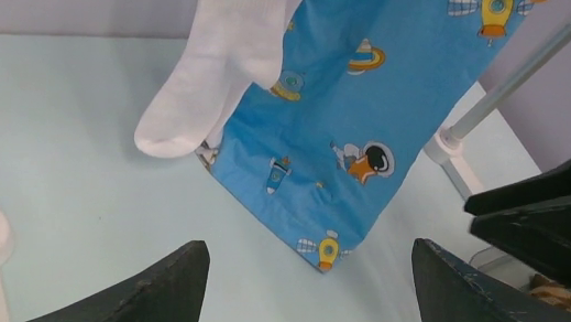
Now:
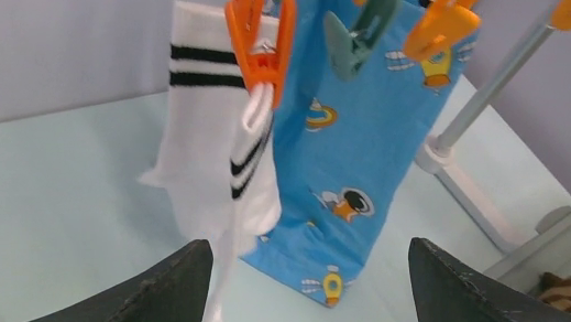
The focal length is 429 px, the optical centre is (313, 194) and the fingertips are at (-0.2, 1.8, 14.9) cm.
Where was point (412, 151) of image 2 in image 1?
[449, 105]
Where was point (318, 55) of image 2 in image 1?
out of view
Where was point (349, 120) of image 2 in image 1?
[395, 65]
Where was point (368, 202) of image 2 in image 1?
[389, 160]
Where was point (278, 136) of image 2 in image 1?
[313, 80]
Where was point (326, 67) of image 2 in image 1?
[385, 7]
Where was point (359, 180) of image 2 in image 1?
[387, 133]
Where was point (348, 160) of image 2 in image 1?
[381, 109]
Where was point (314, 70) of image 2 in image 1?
[369, 12]
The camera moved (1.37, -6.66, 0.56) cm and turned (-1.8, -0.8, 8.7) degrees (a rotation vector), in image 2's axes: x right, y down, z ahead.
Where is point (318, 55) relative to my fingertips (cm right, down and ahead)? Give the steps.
Match in image 1: out of view, so can't triangulate
Estimated depth ≈ 33.8 cm
Right of the camera = (x − centre x) × depth / focal length = (318 − 313) × 33.8 / 429 = 0.4 cm
Down from the camera = (y − centre y) × depth / focal length = (55 − 194) × 33.8 / 429 = -11.0 cm
From the fingertips = (right, down, depth) − fingertips = (0.4, -11.0, 33.8) − (-0.2, 1.8, 14.9) = (0.6, -12.8, 18.9) cm
Between the fingers? no
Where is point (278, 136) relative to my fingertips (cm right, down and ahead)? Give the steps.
Match in image 1: (313, 80)
Lens distortion: small
Corrected for the turn = (313, 80) rotated by (1.8, 0.8, -8.7) degrees = (301, 66)
Disparity in y = 66 − 136 = -70 px
Pixels from centre = 66 − 194 = -128 px
Depth = (focal length × move down − pixels from centre × move ahead) / disparity = (429 × (-6.66) − (-128) × 0.56) / (-70) = (-2857.14 − (-71.68)) / (-70) = -2785.46 / (-70) = 39.8 cm
Right of the camera = (x − centre x) × depth / focal length = (278 − 313) × 39.8 / 429 = -3.2 cm
Down from the camera = (y − centre y) × depth / focal length = (136 − 194) × 39.8 / 429 = -5.4 cm
From the fingertips = (right, down, depth) − fingertips = (-3.2, -5.4, 39.8) − (-0.2, 1.8, 14.9) = (-3.0, -7.2, 24.9) cm
Between the fingers? no
